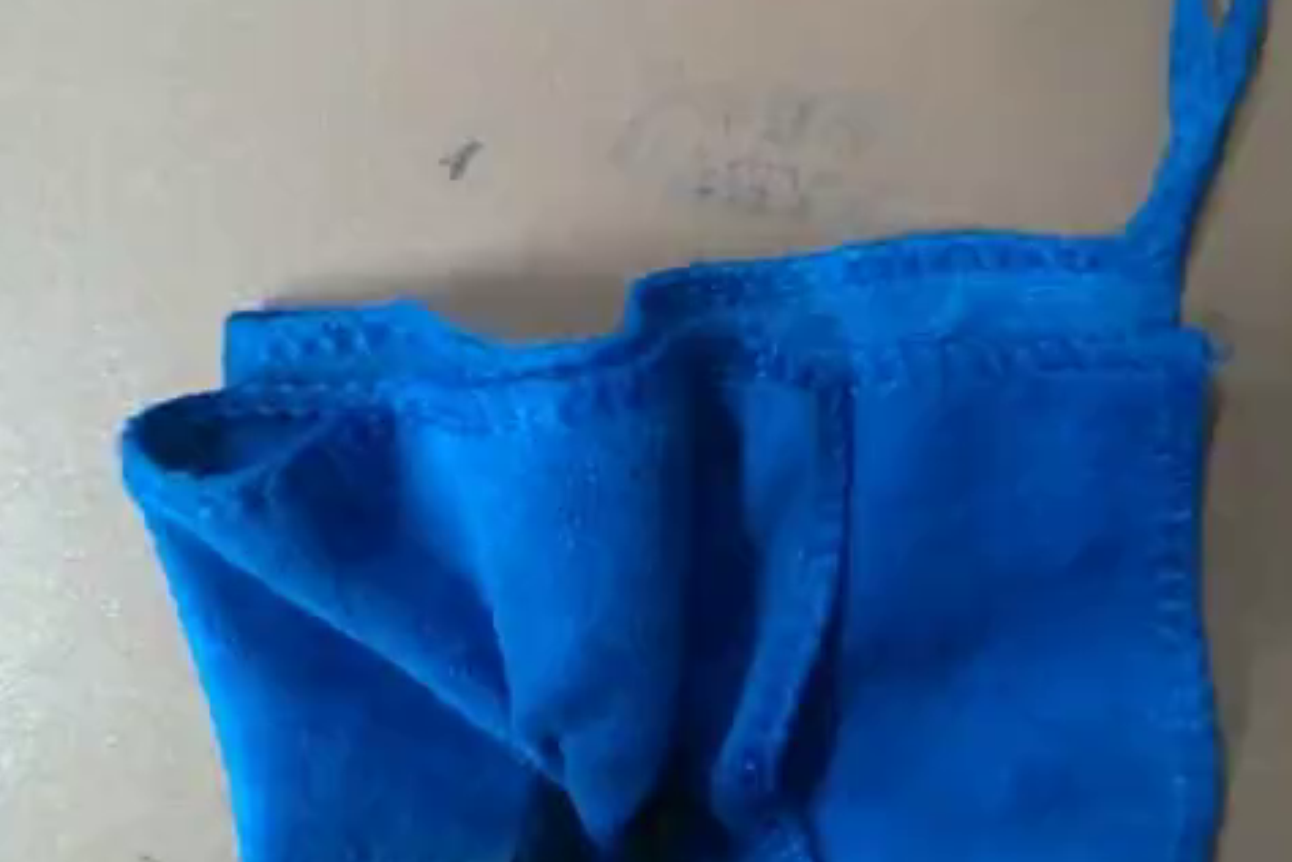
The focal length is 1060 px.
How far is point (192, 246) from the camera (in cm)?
14.2
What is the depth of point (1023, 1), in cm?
13.8
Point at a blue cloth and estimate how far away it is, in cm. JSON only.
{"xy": [816, 549], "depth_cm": 14.1}
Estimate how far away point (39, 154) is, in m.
0.140
